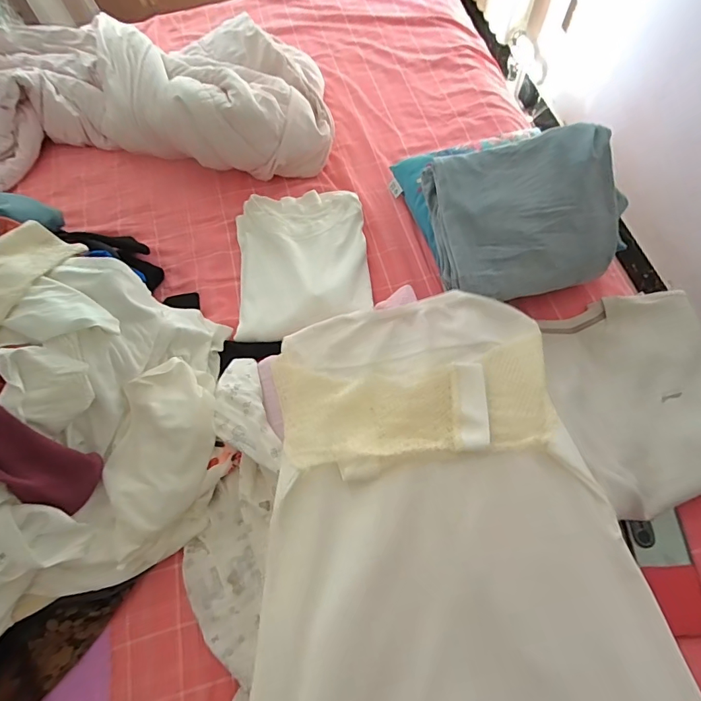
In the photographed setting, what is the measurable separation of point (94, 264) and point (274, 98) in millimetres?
507

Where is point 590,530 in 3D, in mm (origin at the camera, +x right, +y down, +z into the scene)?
(285, 213, 511)

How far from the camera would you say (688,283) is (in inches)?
47.52

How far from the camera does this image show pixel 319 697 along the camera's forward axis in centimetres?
46.7

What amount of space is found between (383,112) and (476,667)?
110.3cm

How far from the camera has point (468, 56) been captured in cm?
115.3

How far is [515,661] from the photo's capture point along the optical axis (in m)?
0.471

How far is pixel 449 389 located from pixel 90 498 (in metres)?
0.531

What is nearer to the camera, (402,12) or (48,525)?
(48,525)

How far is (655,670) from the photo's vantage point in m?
0.449

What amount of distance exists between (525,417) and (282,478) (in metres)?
0.334

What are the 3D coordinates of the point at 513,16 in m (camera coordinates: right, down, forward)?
(0.633, -1.297, 1.676)

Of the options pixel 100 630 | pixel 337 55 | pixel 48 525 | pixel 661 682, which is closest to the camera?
pixel 661 682

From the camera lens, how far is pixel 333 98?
3.609 feet

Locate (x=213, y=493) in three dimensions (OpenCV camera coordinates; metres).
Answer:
(-0.208, 0.217, 0.654)

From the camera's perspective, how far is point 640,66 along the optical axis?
4.436 ft

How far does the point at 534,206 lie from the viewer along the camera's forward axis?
0.687 m

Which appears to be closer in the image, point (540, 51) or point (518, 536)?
point (518, 536)

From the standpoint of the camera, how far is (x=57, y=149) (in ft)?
3.553

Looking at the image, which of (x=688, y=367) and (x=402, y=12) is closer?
(x=688, y=367)

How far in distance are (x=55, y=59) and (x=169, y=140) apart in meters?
0.401

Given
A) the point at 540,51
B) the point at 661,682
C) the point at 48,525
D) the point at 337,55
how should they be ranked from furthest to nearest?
the point at 540,51, the point at 337,55, the point at 48,525, the point at 661,682

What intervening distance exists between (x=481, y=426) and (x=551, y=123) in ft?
5.361
